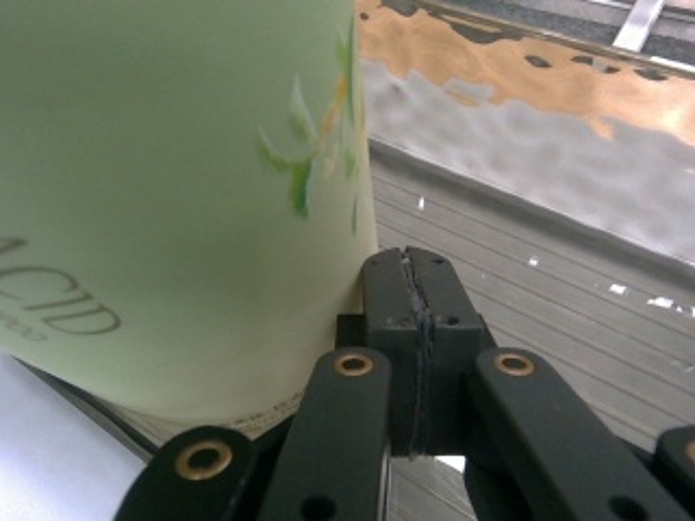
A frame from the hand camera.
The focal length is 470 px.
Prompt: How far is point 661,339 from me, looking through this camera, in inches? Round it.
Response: 6

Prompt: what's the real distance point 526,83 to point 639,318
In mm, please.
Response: 93

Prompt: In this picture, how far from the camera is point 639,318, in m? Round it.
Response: 0.17

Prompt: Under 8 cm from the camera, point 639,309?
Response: No

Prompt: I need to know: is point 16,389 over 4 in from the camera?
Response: Yes

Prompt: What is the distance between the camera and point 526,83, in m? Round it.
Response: 0.16

